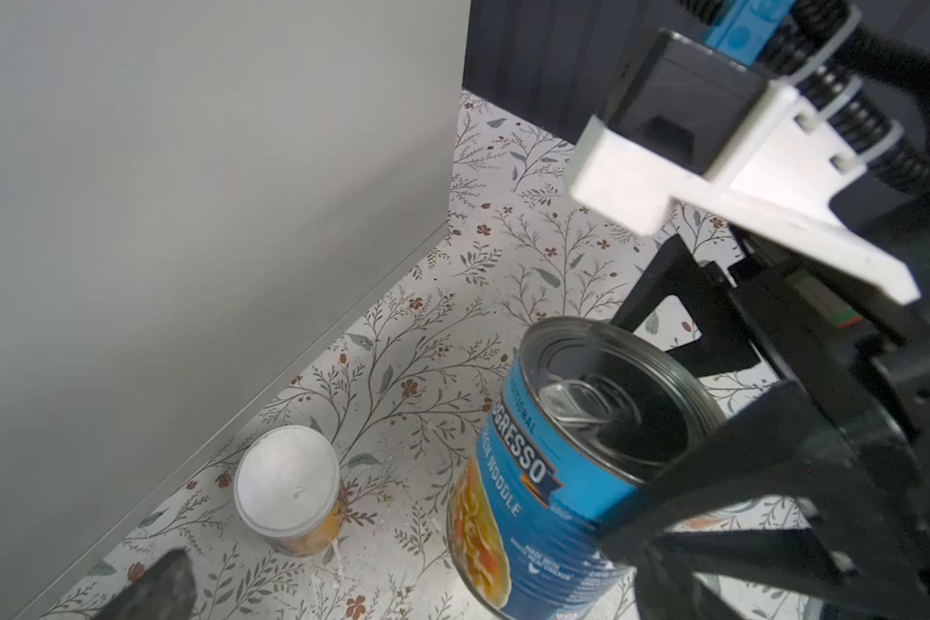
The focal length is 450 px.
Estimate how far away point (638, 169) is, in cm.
12.3
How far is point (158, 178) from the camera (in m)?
0.212
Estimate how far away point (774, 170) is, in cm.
12.7
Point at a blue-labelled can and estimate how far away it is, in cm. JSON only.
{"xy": [598, 412], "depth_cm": 16.8}
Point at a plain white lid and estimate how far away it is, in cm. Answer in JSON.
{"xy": [289, 467], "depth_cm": 28.8}
